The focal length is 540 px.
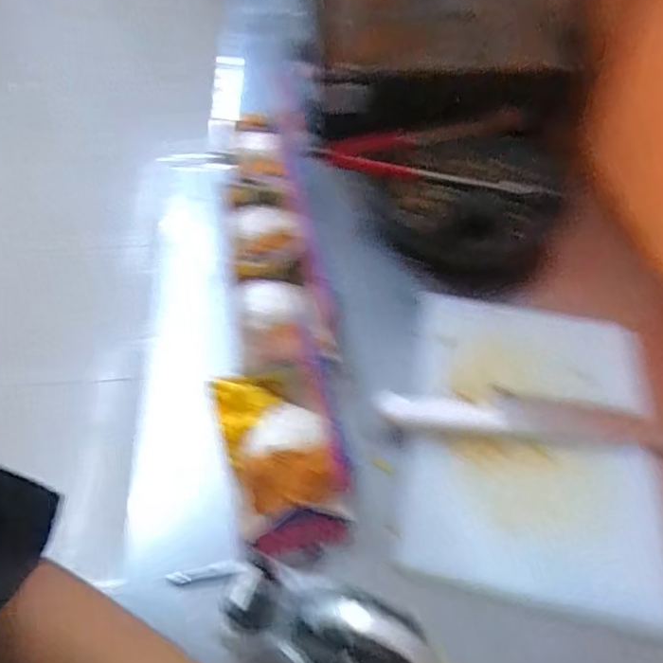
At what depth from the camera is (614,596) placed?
508 mm

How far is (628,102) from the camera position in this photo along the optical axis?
81.3 centimetres

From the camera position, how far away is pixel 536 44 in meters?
0.976

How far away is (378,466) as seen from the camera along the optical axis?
23.34 inches

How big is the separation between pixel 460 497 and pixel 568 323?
270 millimetres

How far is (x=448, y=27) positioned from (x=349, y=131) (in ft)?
1.073

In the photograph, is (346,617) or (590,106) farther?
(590,106)

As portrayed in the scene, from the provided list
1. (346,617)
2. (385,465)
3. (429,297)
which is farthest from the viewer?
(429,297)

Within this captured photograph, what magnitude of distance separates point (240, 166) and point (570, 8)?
0.604 metres

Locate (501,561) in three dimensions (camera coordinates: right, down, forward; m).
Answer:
(0.164, 0.221, 0.545)

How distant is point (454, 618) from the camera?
503mm

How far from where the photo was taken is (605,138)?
832 mm

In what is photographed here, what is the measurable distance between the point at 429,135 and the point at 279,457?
58.5 cm

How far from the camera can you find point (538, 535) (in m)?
0.549

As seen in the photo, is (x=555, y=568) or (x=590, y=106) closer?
(x=555, y=568)

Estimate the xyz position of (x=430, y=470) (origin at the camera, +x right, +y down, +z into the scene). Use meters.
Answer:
(0.105, 0.146, 0.590)

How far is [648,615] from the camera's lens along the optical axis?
49.5 cm

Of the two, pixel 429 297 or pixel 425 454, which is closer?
pixel 425 454

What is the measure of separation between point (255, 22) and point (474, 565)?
61.65 inches

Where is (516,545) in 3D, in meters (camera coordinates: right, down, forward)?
(0.180, 0.207, 0.550)

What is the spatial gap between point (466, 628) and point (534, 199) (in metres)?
0.560

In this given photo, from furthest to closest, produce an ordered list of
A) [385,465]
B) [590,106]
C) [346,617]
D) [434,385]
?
[590,106], [434,385], [385,465], [346,617]

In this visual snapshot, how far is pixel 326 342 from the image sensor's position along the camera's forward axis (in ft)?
2.045
